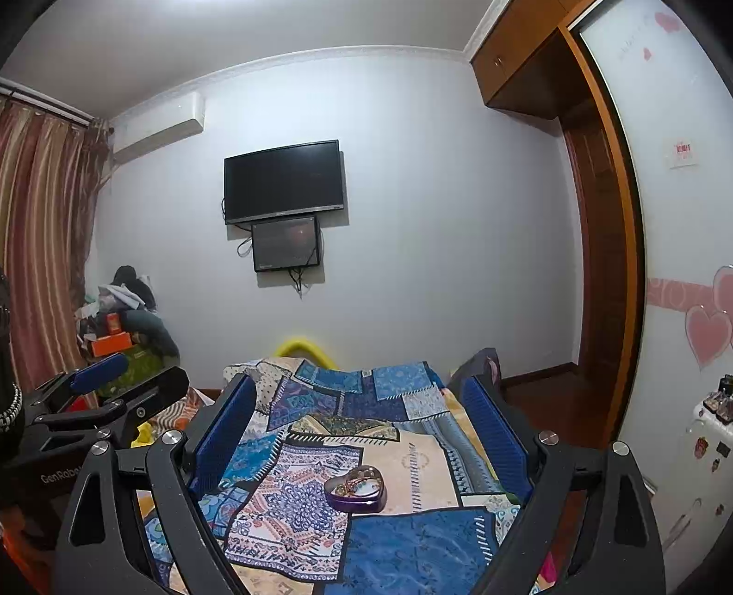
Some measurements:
What's the camera's distance to pixel <365, 441>?
Looks like 0.54 m.

Pixel <300, 126> is how far from the camera?
It's roughly 1.55 m from the lens.

Give an estimate of the distance between pixel <463, 267> and pixel <580, 233>.
Roughly 1.04 m.

How far is pixel <503, 233> to pixel <300, 126>?
I get 1.48 m.

What's the camera depth reading for pixel <580, 233>?
I'd estimate 1.66 m.

